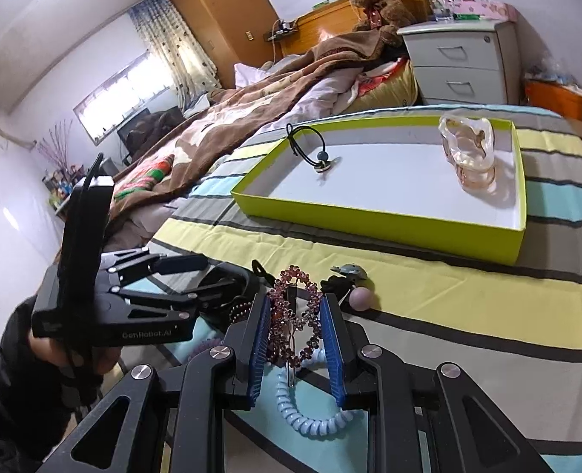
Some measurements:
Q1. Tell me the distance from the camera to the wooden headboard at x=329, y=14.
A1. 128.0cm

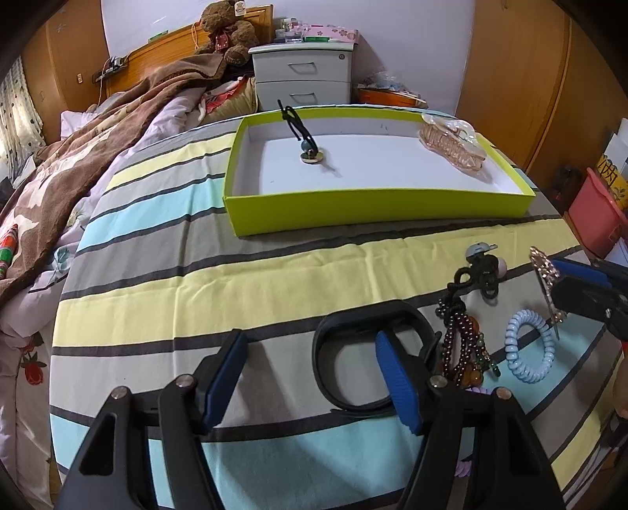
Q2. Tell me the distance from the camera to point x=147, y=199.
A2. 19.5cm

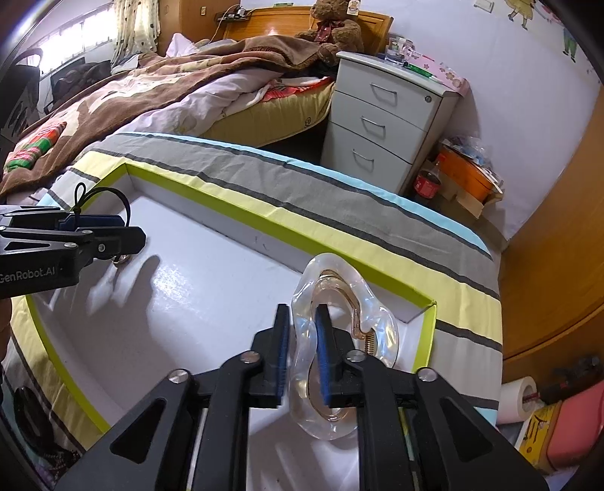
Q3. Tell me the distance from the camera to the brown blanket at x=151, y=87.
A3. 59.2cm

